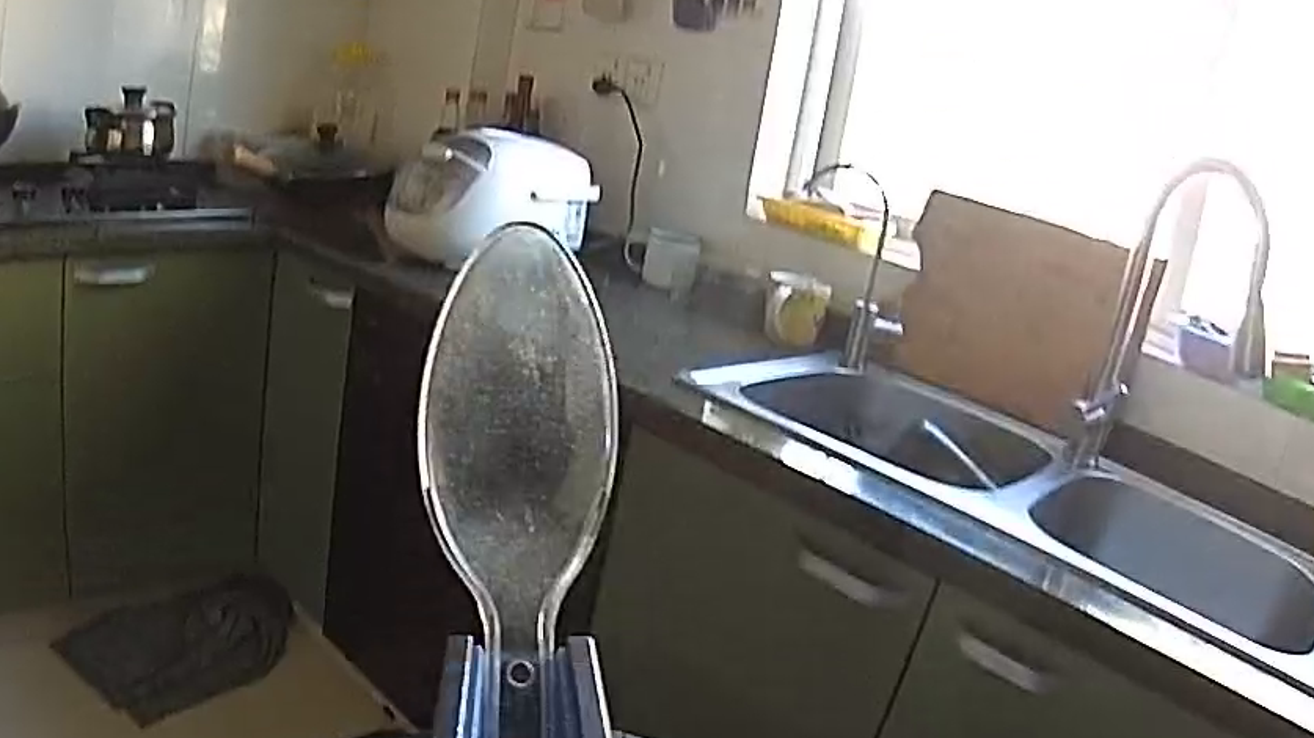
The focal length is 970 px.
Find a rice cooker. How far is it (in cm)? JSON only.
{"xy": [473, 181], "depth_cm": 143.1}
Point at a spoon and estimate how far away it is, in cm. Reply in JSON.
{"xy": [517, 407], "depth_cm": 15.3}
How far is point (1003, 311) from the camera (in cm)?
121.6
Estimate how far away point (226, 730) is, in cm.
156.7
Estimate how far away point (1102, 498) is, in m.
1.01
